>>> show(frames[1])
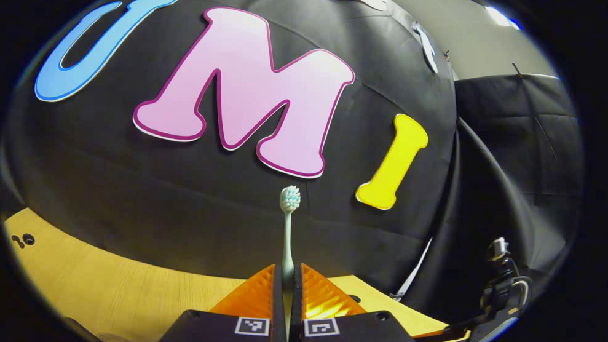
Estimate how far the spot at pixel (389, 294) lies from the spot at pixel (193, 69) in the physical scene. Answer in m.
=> 1.036 m
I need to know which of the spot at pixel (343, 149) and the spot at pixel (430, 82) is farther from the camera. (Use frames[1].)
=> the spot at pixel (430, 82)
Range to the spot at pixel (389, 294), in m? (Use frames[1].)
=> 0.629 m
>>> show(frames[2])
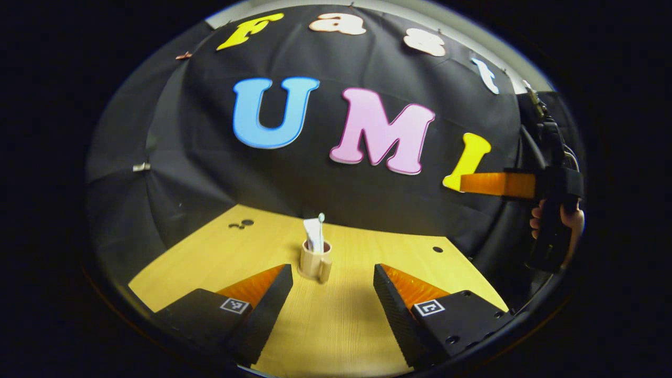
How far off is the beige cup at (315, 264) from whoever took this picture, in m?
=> 0.387 m
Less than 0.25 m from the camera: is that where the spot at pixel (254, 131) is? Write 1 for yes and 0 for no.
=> 0
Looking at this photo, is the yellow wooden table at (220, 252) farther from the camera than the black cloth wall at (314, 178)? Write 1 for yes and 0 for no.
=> 0
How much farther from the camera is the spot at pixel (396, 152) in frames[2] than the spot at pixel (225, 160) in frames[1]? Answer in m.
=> 0.268 m
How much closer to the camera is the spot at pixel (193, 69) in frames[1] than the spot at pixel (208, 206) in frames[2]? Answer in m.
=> 0.364 m
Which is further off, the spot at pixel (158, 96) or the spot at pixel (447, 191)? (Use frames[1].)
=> the spot at pixel (447, 191)
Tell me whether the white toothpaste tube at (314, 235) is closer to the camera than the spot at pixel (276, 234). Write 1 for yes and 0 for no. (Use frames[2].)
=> 1
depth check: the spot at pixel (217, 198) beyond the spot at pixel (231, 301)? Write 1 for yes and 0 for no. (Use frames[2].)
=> 1
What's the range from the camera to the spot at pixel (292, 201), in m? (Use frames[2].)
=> 0.686 m
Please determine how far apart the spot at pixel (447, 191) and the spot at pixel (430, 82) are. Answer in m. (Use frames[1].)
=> 0.507 m
